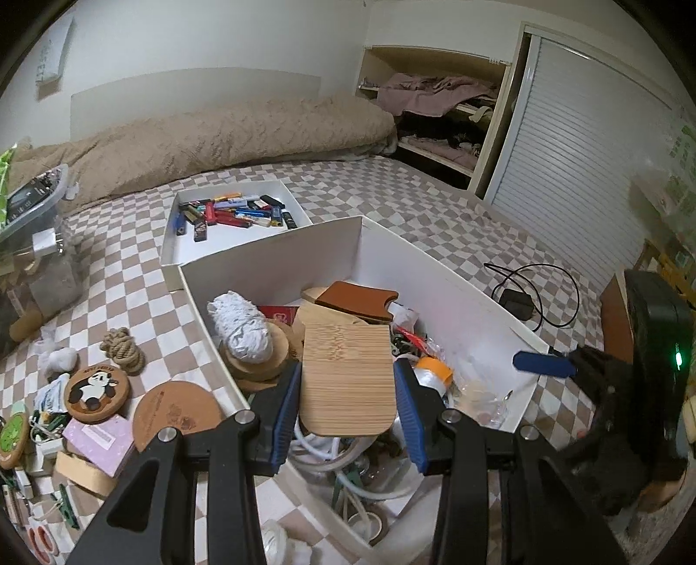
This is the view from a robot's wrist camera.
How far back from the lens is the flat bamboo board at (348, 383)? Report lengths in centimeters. 11.4 centimeters.
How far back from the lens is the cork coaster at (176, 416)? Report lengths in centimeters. 19.4 centimeters.
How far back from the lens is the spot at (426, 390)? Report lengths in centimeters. 9.3 centimeters.
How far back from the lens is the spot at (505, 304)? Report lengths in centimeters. 44.7 centimeters.
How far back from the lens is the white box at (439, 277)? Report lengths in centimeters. 31.5 centimeters.
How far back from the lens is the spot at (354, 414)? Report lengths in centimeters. 10.7 centimeters.
